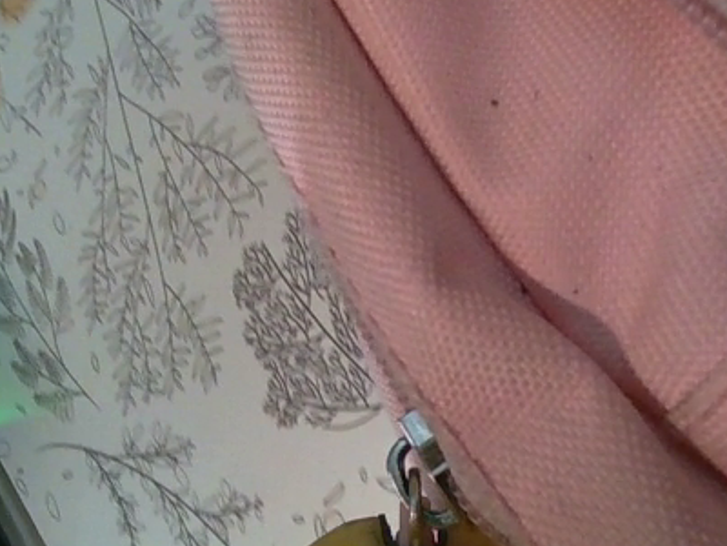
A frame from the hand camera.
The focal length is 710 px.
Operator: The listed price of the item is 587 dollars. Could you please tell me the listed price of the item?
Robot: 587 dollars
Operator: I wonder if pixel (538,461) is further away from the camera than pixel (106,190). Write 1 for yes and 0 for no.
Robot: 0
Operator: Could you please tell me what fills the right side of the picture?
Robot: Pink woven fabric with folds
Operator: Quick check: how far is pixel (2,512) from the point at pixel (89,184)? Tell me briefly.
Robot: My estimate is 105 mm.
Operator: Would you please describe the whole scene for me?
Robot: A pink item made of woven fabric fills the right side of the view, with folds and a few small dark specks on it. Behind it on the left is a pale surface decorated with grey line drawings of leafy branches. Near the bottom, a silver-coloured metal pull hangs by the edge of the fabric, close to a yellowish object.
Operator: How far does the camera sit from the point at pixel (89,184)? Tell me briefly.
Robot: Estimated at 220 mm.
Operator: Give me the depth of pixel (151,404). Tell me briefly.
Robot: 195 mm.
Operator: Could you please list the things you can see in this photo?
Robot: I can see a pink woven fabric item, a metal zipper pull, a white surface printed with grey plant drawings, and part of a yellowish object at the bottom edge.
